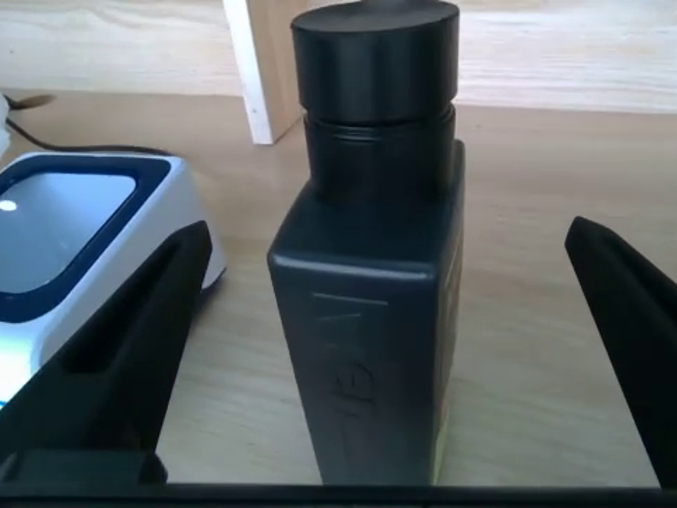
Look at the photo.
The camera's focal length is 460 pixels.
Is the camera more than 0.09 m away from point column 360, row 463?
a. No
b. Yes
b
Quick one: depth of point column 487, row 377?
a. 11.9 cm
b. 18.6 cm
b
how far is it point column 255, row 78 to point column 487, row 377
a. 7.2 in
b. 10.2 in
b
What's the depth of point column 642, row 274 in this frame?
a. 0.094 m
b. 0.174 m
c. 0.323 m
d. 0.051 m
a
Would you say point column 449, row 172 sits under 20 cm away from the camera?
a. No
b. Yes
b
